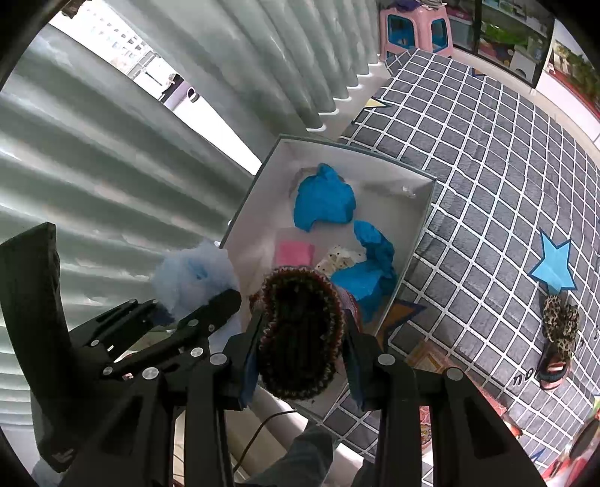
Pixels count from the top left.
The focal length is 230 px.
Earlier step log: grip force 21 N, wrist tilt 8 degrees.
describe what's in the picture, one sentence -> A black gripper holds a dark fuzzy item with a patterned rim over a white box containing bright blue and pink items, beside a corrugated wall or curtain and a grey floor with a white grid.
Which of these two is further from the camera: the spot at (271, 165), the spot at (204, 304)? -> spot at (271, 165)
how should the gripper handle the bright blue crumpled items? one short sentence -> Pinch a raised fold gently and lift slowly, since they look soft and could slip.
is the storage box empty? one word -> No
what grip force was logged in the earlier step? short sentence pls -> The logged grip force was 21 N.
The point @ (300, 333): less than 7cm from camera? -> no
